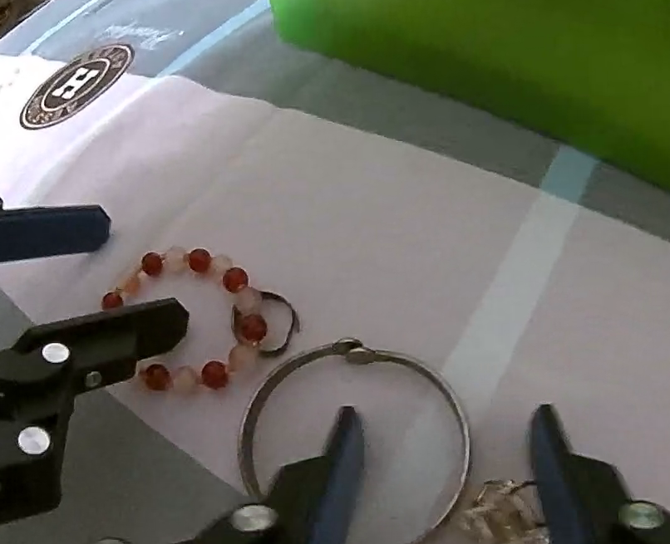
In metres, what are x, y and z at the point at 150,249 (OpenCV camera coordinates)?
(-0.068, -0.008, 0.180)

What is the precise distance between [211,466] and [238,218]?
0.09 meters

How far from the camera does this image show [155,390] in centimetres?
14.7

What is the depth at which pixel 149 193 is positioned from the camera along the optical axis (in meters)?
0.20

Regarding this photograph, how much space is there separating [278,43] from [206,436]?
0.20 metres

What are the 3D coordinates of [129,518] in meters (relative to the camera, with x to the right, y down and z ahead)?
(-0.062, 0.067, 0.125)

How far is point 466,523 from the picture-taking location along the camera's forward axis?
107 millimetres

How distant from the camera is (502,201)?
0.538 feet

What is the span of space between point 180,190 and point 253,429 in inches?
4.04

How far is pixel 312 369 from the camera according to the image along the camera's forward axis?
0.466ft

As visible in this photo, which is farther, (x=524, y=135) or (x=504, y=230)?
(x=524, y=135)

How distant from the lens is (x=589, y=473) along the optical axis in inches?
3.29

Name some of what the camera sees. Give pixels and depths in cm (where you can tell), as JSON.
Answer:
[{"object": "silver hoop bangle", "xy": [358, 450]}, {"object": "green box", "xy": [581, 67], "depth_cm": 14.5}]

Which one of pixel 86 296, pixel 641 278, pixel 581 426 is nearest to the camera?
pixel 581 426

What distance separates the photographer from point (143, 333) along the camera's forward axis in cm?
13.9

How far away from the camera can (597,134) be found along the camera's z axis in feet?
0.53

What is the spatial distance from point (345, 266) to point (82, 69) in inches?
9.76

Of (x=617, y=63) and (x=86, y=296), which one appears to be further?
(x=86, y=296)
